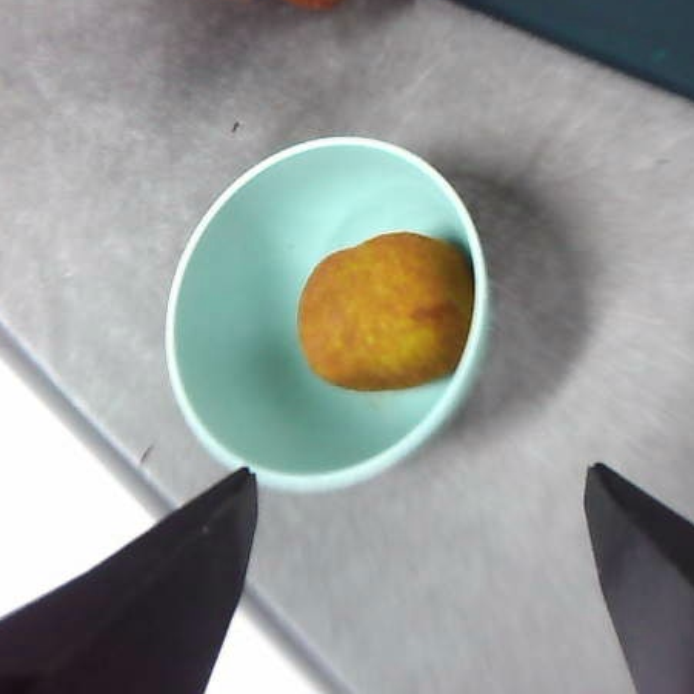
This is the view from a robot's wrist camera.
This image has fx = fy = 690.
Would the hand remain short of the bowl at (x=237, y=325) following a 18 cm forward move along its axis?
Answer: No
Does the end effector need a leftward or rightward shift to align with the bowl?
Answer: Left
